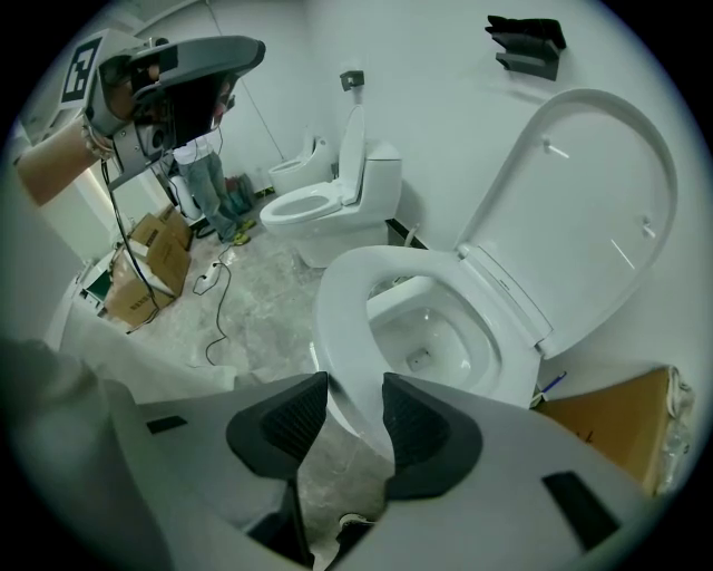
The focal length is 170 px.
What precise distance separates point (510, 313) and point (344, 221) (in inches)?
29.39

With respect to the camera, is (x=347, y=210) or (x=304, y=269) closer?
(x=347, y=210)

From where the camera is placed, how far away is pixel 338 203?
75.4 centimetres

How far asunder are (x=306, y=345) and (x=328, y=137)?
1.849 meters

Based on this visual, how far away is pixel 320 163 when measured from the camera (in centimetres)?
130.5

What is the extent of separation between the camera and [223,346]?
79.5 centimetres

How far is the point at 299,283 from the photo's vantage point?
1.014 m

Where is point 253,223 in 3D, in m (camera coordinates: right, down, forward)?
(-1.056, -0.653, 1.523)

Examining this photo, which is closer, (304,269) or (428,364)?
(428,364)

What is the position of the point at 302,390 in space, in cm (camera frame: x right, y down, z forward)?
(-2.8, 5.5, 7.8)

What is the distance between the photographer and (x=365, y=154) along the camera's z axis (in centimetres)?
60.3

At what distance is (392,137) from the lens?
81.7 cm

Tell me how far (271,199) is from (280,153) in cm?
61.2

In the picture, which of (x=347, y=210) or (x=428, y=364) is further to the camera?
(x=347, y=210)

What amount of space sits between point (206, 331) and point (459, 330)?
4.395ft

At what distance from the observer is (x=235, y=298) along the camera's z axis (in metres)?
0.988

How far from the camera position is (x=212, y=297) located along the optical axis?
101.2cm

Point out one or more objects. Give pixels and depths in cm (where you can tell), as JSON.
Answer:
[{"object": "bowl", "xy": [429, 336], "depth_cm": 54.3}, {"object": "toilet seat", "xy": [340, 307]}]
